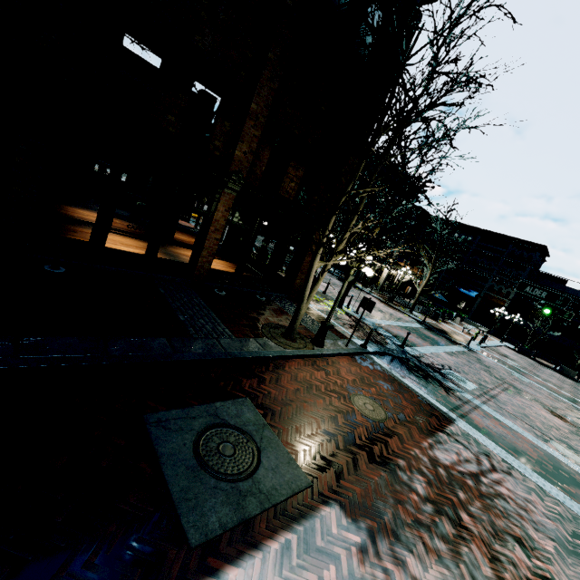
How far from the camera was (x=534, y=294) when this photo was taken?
11.8 metres

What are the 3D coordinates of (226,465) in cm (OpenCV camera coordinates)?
(-94, 259, 429)

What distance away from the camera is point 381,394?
858cm

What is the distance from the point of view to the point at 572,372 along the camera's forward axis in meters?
29.0

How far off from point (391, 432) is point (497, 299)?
132ft

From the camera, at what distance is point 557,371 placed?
2953 cm

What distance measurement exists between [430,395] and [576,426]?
9908mm

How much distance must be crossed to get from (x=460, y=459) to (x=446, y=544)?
3003 millimetres

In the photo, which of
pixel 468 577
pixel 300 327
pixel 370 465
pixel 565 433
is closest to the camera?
pixel 468 577

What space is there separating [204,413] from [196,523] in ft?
5.93

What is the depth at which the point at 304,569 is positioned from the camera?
3.41 metres

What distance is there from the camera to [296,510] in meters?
4.07

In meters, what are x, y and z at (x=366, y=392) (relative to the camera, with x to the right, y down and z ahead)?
(2.19, 2.95, 8.30)

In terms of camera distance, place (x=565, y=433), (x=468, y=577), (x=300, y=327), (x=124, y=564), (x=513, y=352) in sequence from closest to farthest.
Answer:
(x=124, y=564)
(x=468, y=577)
(x=300, y=327)
(x=565, y=433)
(x=513, y=352)

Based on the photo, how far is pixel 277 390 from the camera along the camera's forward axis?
6656 mm

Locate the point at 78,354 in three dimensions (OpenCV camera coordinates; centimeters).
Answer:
(-364, 112, 499)

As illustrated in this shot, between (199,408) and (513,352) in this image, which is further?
(513,352)

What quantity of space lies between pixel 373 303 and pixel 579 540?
7.02 meters

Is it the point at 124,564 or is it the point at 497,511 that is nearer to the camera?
the point at 124,564

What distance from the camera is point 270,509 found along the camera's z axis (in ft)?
12.9

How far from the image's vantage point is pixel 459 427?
8.61m

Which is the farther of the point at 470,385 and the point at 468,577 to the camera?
the point at 470,385

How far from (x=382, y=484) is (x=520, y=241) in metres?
43.9
